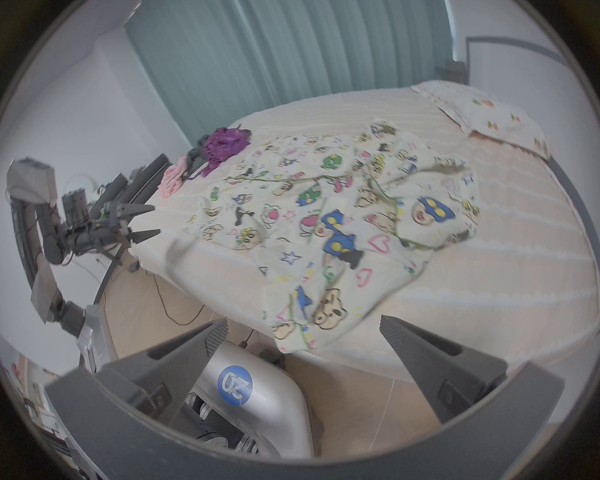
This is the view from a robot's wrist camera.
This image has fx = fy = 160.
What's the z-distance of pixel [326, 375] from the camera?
44 cm
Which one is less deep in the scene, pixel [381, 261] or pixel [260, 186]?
pixel [381, 261]
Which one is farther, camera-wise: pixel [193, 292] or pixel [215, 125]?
pixel [215, 125]
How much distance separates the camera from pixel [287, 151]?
43 cm
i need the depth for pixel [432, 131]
32 cm
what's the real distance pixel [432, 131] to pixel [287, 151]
42 cm
